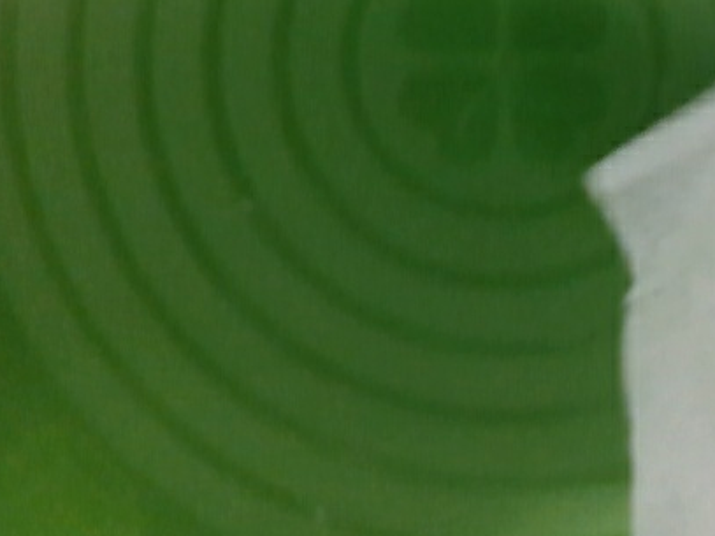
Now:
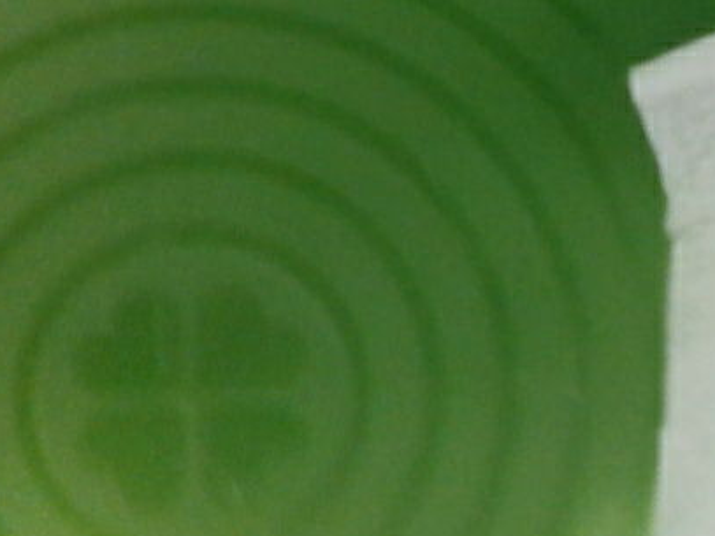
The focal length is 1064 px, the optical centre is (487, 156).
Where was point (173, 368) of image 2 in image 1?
[488, 32]
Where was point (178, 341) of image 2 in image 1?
[493, 8]
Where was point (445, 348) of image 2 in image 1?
out of view
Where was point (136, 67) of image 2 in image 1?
out of view
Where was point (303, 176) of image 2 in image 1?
out of view
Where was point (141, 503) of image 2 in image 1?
[456, 157]
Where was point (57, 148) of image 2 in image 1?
out of view
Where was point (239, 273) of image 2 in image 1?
out of view
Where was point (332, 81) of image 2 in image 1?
out of view
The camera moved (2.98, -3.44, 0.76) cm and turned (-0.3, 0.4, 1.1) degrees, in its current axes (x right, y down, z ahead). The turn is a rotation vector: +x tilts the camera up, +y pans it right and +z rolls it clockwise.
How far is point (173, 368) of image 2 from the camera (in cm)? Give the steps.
Same point in image 1: (488, 32)
Lens distortion: small
Without the rotation = (488, 32) rotated by (0.3, -0.4, -1.1) degrees = (478, 26)
Parallax in y = 26 - 368 = -342 px
Pixels from centre = 26 - 156 = -130 px
Depth = (focal length * move down - pixels from centre * move ahead) / parallax = (1064 * (-3.44) - (-130) * 0.76) / (-342) = (-3660.16 - (-98.8)) / (-342) = -3561.36 / (-342) = 10.4 cm
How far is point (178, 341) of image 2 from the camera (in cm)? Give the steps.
Same point in image 1: (493, 8)
Lens distortion: small
Without the rotation = (493, 8) rotated by (0.3, -0.4, -1.1) degrees = (483, 2)
Parallax in y = 2 - 341 = -339 px
Pixels from centre = 2 - 156 = -154 px
Depth = (focal length * move down - pixels from centre * move ahead) / parallax = (1064 * (-3.44) - (-154) * 0.76) / (-339) = (-3660.16 - (-117.04)) / (-339) = -3543.12 / (-339) = 10.5 cm
